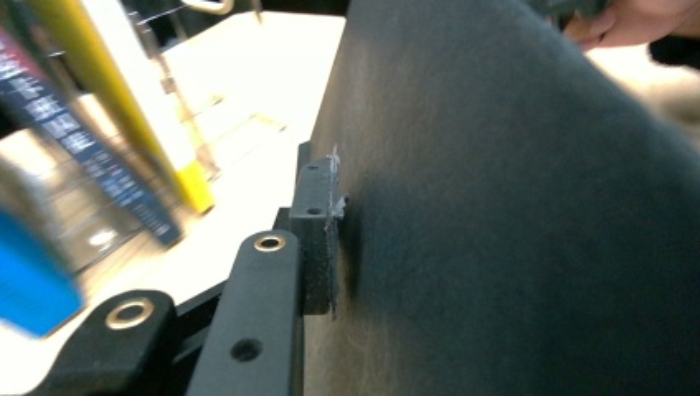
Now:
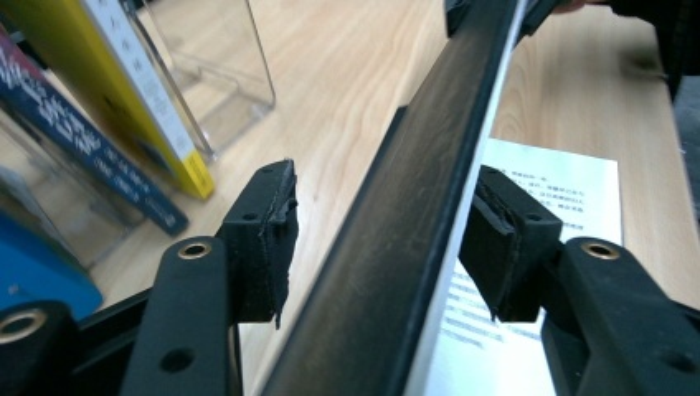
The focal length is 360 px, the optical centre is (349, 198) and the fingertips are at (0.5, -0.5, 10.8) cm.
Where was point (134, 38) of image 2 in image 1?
[137, 46]
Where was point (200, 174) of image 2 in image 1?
[199, 186]
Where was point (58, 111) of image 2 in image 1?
[49, 109]
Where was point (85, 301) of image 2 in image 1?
[63, 305]
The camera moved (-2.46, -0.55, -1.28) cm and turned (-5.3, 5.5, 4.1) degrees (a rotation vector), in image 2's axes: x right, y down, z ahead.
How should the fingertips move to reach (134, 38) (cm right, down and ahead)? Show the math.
In image 1: (137, 46)
Lens distortion: small
Without the rotation = (137, 46) rotated by (5.3, -5.5, -4.1) degrees = (63, 12)
Parallax in x = 63 - 134 = -71 px
Pixels from centre = 63 - 349 = -286 px
Depth = (focal length * move right - pixels from centre * move ahead) / parallax = (360 * (-2.46) - (-286) * (-1.28)) / (-71) = (-885.6 - 366.08) / (-71) = -1251.68 / (-71) = 17.6 cm
Right of the camera: about -10.7 cm
Down from the camera: about -7.9 cm
From the fingertips = (right, down, depth) - fingertips = (-10.7, -7.9, 17.6) - (0.5, -0.5, 10.8) = (-11.2, -7.4, 6.8) cm
If I closed now, would that point be between the fingertips? no
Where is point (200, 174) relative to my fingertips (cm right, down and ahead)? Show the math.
In image 1: (199, 186)
Lens distortion: small
Without the rotation = (199, 186) rotated by (5.3, -5.5, -4.1) degrees = (154, 164)
Parallax in x = 154 - 200 = -46 px
Pixels from centre = 154 - 349 = -195 px
Depth = (focal length * move right - pixels from centre * move ahead) / parallax = (360 * (-2.46) - (-195) * (-1.28)) / (-46) = (-885.6 - 249.6) / (-46) = -1135.2 / (-46) = 24.7 cm
Right of the camera = (x - centre x) * depth / focal length = (200 - 349) * 24.7 / 360 = -10.2 cm
Down from the camera = (y - centre y) * depth / focal length = (174 - 198) * 24.7 / 360 = -1.6 cm
From the fingertips = (right, down, depth) - fingertips = (-10.2, -1.6, 24.7) - (0.5, -0.5, 10.8) = (-10.7, -1.1, 13.9) cm
If I closed now, would that point be between the fingertips? no
